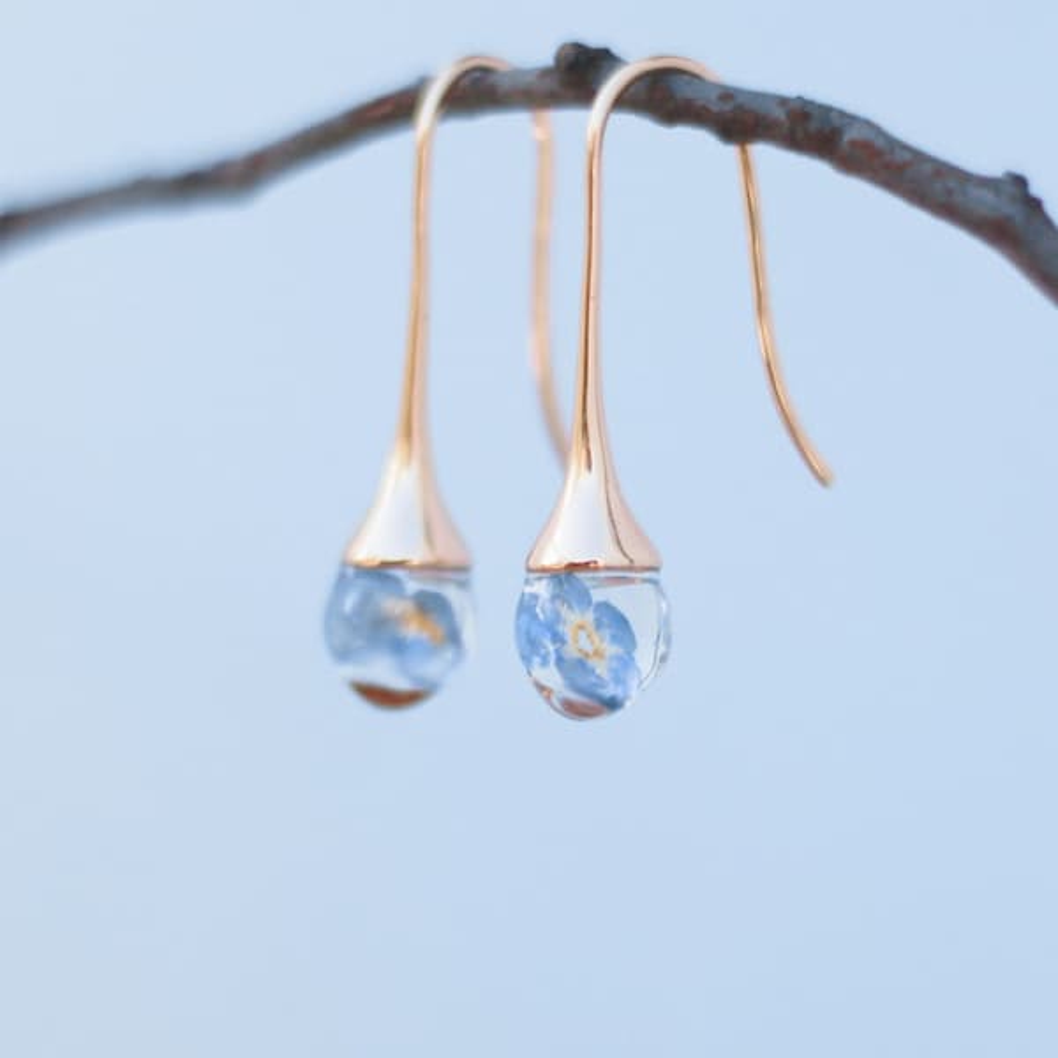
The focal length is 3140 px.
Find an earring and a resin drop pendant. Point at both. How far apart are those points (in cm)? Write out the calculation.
Earring: at (595, 517), depth ≈ 17.4 cm
Resin drop pendant: at (591, 639), depth ≈ 17.3 cm
Offset across the image ≈ 0.7 cm
Depth offset = 17.4 - 17.3 = 0.1 cm
Distance = √(offset across the image² + depth offset²) = √(0.7² + 0.1²) = 0.7 cm
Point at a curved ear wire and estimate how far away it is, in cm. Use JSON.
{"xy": [591, 462], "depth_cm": 17.4}
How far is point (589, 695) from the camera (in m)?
0.174
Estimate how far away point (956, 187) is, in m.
0.151
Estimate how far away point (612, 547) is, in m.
0.174
